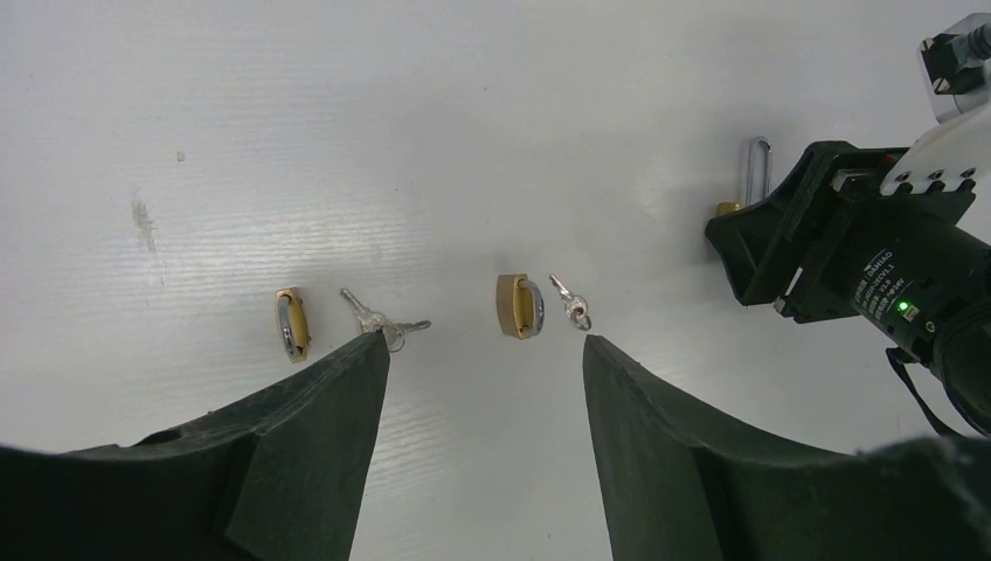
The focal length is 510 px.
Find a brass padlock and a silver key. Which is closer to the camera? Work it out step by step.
Brass padlock: at (518, 291), depth ~ 29.2 cm
Silver key: at (576, 306), depth ~ 33.0 cm
Comparison: 29.2 < 33.0
Answer: brass padlock
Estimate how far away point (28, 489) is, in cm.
4.1
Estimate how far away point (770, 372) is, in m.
0.387
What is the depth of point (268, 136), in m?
0.271
